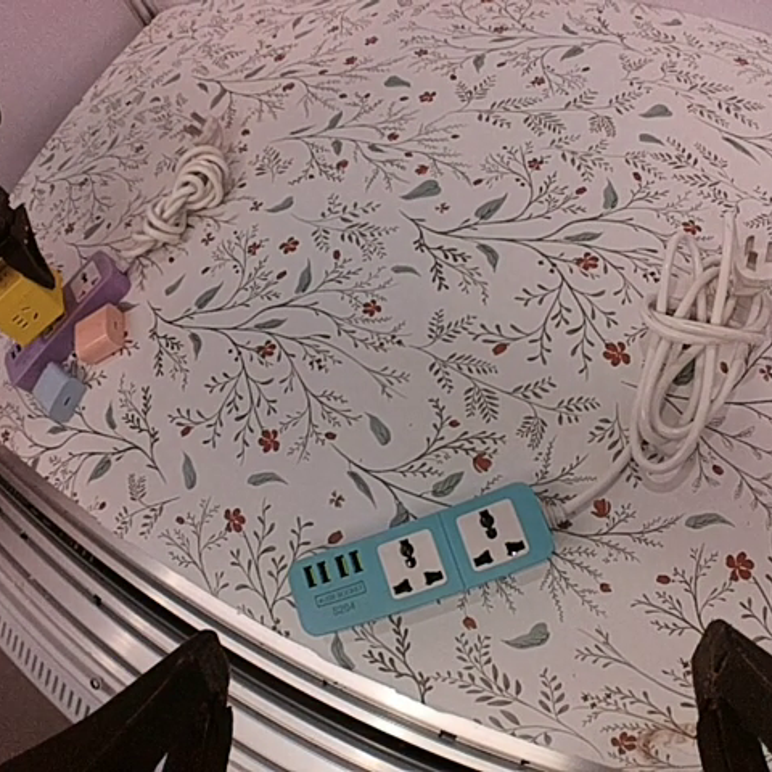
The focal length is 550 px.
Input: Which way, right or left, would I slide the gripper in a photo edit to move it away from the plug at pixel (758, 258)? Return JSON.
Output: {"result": "left"}
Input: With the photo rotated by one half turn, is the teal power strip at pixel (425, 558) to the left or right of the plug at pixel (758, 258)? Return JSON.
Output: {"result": "right"}
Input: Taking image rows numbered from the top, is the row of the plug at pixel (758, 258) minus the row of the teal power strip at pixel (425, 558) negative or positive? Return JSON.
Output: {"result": "negative"}
